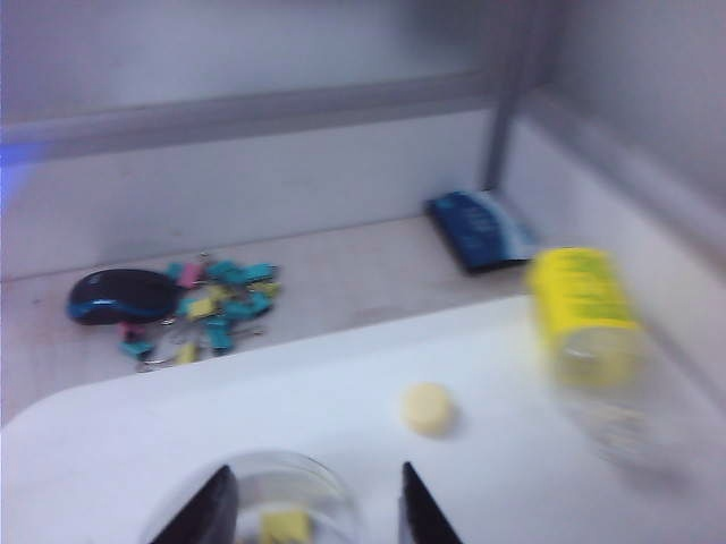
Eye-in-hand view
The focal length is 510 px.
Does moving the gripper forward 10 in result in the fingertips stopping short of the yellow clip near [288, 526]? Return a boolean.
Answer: False
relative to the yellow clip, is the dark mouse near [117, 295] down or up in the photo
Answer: Up.
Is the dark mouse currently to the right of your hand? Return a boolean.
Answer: False
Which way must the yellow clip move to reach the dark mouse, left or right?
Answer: Left.
